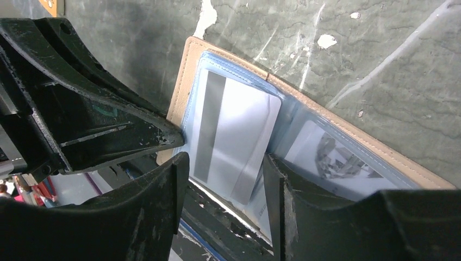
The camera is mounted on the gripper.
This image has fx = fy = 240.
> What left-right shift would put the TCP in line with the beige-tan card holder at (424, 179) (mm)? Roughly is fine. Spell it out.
ninety millimetres right
